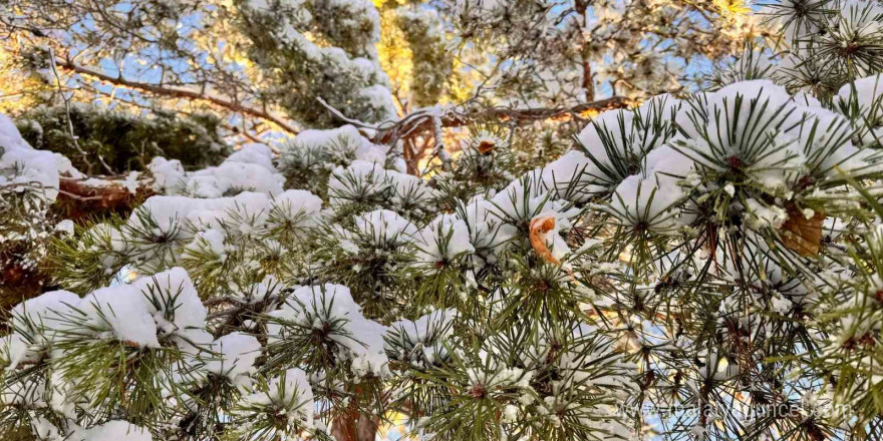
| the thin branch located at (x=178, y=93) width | 0.03 m |
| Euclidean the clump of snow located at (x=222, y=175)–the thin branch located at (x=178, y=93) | 0.73 m |
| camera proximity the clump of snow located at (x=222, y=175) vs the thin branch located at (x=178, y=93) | the clump of snow |
